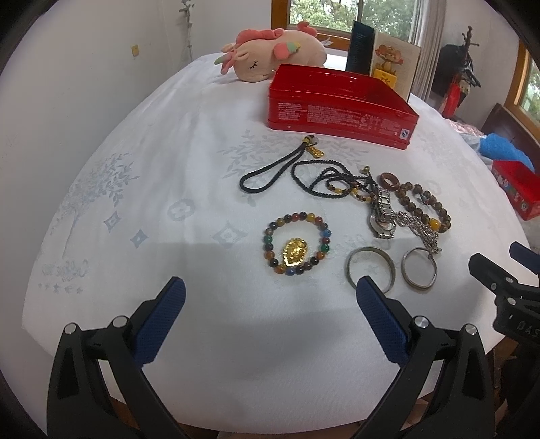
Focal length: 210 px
Input: Would a student be correct in claiming the camera is closer to the gold pendant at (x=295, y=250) than to the pink plush toy?
Output: yes
Input: Sweeping your gaze down the frame from its upper edge, which would you notice first, the pink plush toy or the gold pendant?
Output: the pink plush toy
Input: Is the sign of range_to(the pink plush toy) minus range_to(the gold pendant) negative or positive?
Output: positive
